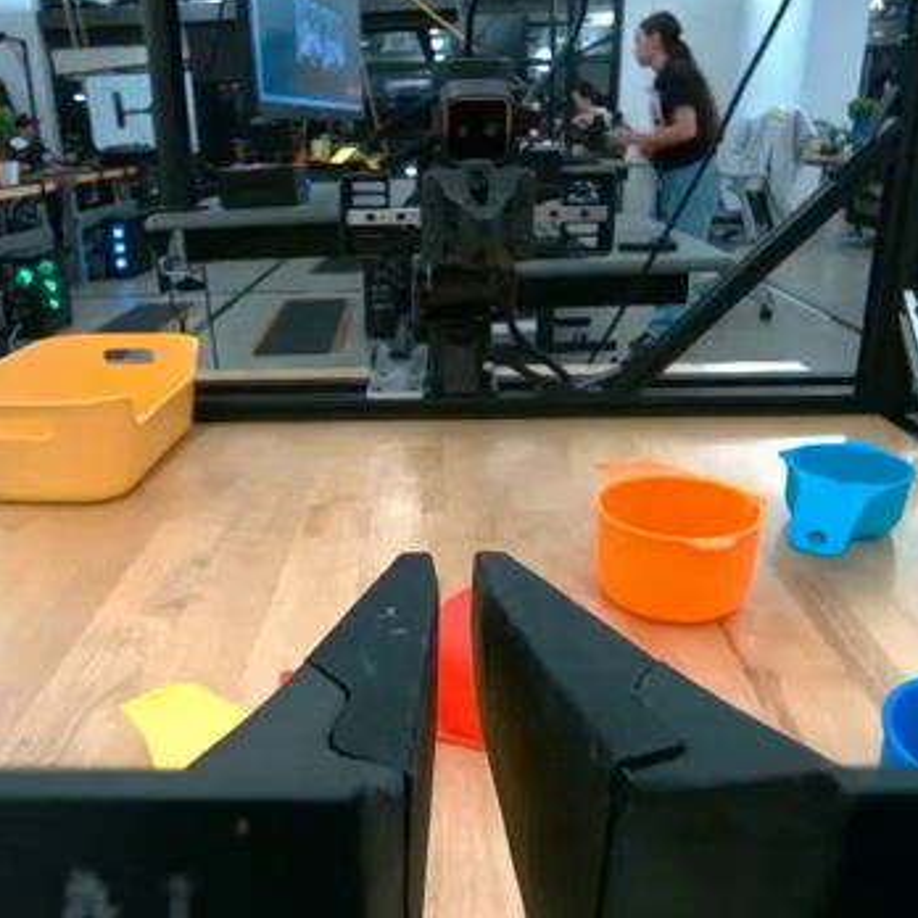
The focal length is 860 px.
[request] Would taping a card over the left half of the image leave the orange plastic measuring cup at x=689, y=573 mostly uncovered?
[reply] yes
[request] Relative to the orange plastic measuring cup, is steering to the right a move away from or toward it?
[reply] toward
